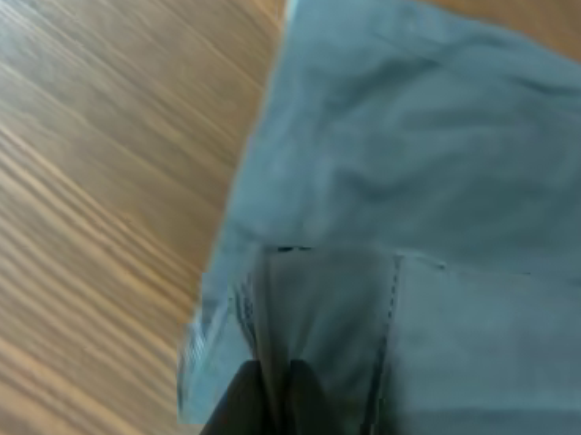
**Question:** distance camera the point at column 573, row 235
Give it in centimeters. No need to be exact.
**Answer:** around 36 cm

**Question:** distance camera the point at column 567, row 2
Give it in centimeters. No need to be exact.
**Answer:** around 33 cm

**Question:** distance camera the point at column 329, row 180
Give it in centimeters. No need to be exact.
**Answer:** around 30 cm

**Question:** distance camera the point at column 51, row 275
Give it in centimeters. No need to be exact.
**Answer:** around 25 cm

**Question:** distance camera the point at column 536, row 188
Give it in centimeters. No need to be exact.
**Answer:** around 34 cm

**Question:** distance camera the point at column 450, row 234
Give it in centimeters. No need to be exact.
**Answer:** around 33 cm

